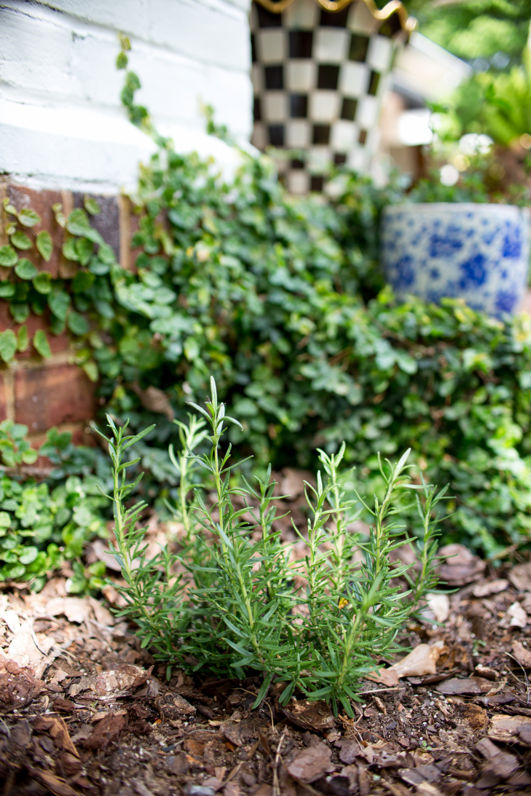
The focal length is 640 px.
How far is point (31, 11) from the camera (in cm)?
64.5
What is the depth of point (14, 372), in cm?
66.7
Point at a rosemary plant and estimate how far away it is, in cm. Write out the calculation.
Position in the image: (263, 579)
Opposite edges: (117, 534), (420, 606)
Span in the image = sqrt((420 - 117)^2 + (606 - 534)^2) = 311 px
Physical span: about 23.4 cm
Depth = focal length * physical span / span in the image = 640 * 23.4 / 311 = 48.2 cm
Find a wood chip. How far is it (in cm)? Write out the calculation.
Position in the image: (465, 686)
Opposite edges: (435, 687), (491, 685)
Span in the image = sqrt((491 - 435)^2 + (687 - 685)^2) = 56 px
Physical span: about 4.6 cm
Depth = focal length * physical span / span in the image = 640 * 4.6 / 56 = 52.6 cm
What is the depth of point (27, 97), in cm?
66.3
